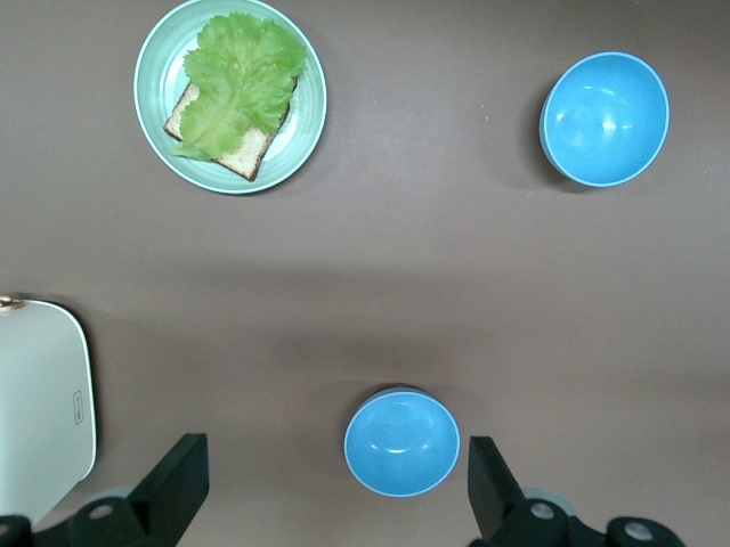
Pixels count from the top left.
**So how far away from us is the green plate at column 154, row 51 in this picture? Measure in inches. Format: JSON**
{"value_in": 18}

**How far away from the viewer does the brighter blue bowl at column 605, row 120 sit? Measure in inches. Format: JSON**
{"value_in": 20}

**How far from the green plate at column 154, row 51 is the brighter blue bowl at column 605, row 120? Measure in inches. Format: JSON**
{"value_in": 20}

**Looking from the camera, how much further away is pixel column 706, row 426 than pixel column 598, row 157? Measure in inches. Format: JSON**
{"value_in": 3}

**In this picture, how far from the camera is pixel column 219, row 405? Measure in inches. Format: JSON**
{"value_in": 22}

**Tell me the distance from the camera to pixel column 460, row 531. Measure in inches. Format: JSON**
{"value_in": 24}

**Pixel column 554, row 89 vs pixel column 682, row 474: is the first one nearer the camera? Format: JSON**
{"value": true}

